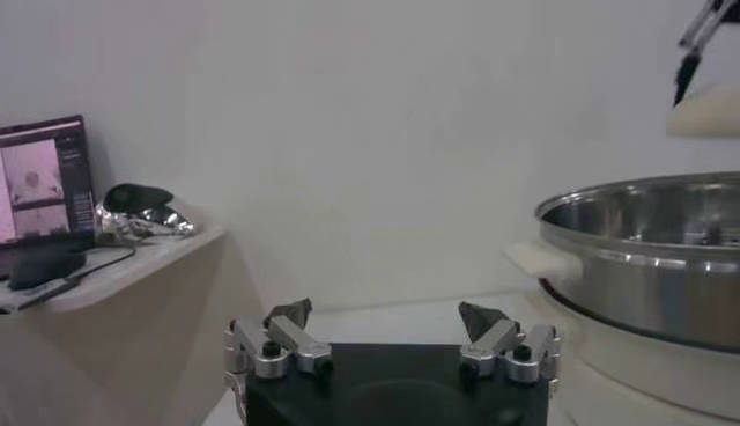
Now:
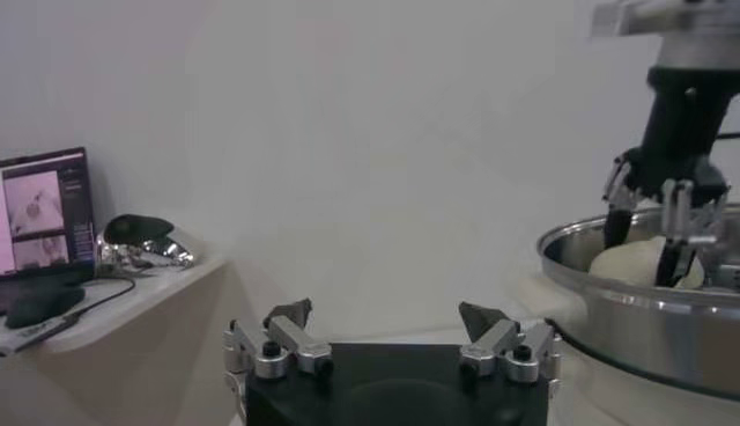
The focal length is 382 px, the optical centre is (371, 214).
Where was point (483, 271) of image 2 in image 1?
[482, 243]
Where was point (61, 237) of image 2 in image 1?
[61, 206]
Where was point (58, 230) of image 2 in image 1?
[58, 199]
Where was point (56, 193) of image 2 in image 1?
[54, 162]
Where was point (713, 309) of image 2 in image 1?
[707, 263]
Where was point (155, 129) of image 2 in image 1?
[153, 97]
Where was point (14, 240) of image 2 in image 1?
[14, 209]
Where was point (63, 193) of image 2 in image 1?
[61, 162]
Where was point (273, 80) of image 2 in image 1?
[272, 48]
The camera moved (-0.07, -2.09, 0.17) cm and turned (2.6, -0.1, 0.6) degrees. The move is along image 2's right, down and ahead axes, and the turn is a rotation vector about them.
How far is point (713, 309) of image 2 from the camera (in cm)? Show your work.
Same point in image 1: (707, 263)
Lens distortion: small
Without the rotation = (707, 263) rotated by (-2.6, 0.1, -0.6) degrees = (711, 277)
Disparity in y = 277 - 309 = -32 px
Pixels from centre = 277 - 214 = 63 px
Depth = (focal length * move down - pixels from centre * move ahead) / disparity = (382 * (-2.09) - 63 * 0.17) / (-32) = (-798.38 - 10.71) / (-32) = -809.09 / (-32) = 25.3 cm
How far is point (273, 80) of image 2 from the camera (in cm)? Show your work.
Same point in image 1: (272, 48)
Lens distortion: small
Without the rotation = (272, 48) rotated by (-2.6, 0.1, -0.6) degrees = (273, 69)
Disparity in y = 69 - 80 = -11 px
Pixels from centre = 69 - 214 = -145 px
Depth = (focal length * move down - pixels from centre * move ahead) / disparity = (382 * (-2.09) - (-145) * 0.17) / (-11) = (-798.38 - (-24.65)) / (-11) = -773.73 / (-11) = 70.3 cm
